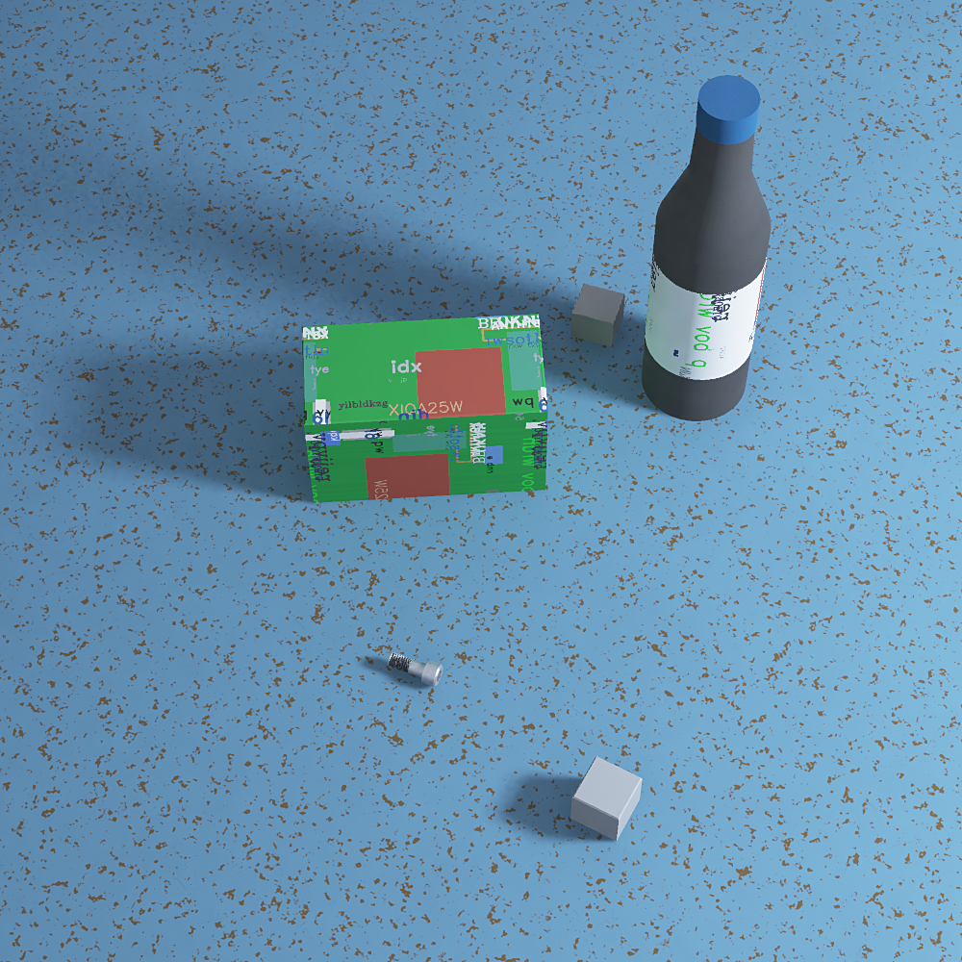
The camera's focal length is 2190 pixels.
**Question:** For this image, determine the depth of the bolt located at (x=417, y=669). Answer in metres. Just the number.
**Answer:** 1.141

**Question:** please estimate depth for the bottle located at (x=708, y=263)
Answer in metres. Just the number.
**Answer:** 1.122

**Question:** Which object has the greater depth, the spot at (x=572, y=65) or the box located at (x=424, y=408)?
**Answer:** spot at (x=572, y=65)

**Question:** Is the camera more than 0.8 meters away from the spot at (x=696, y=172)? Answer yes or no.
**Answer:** Yes

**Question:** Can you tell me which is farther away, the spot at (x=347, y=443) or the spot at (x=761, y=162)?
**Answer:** spot at (x=761, y=162)

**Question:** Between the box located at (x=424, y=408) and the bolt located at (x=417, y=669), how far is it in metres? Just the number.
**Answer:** 0.137

